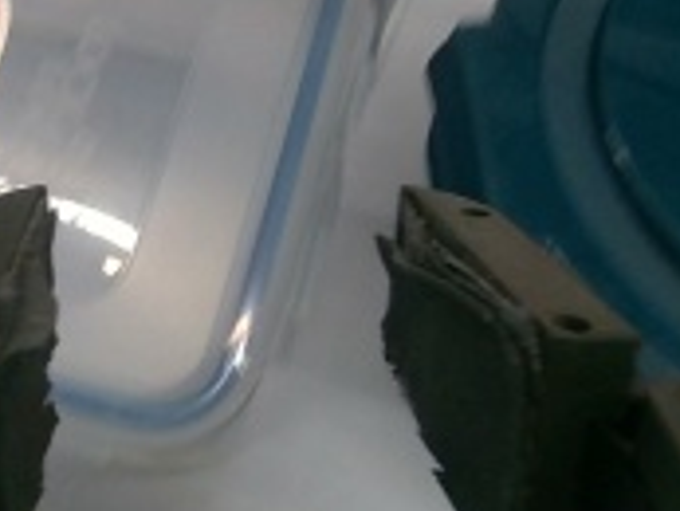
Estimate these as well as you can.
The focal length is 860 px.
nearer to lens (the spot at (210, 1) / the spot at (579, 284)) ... the spot at (579, 284)
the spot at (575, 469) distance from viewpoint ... 8.1 centimetres
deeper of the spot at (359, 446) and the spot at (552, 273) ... the spot at (359, 446)
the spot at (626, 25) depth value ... 18.4 centimetres
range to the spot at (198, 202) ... 16.2 centimetres
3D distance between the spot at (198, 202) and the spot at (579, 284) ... 9.1 centimetres
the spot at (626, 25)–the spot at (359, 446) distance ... 11.1 centimetres
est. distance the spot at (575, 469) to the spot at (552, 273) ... 1.8 centimetres
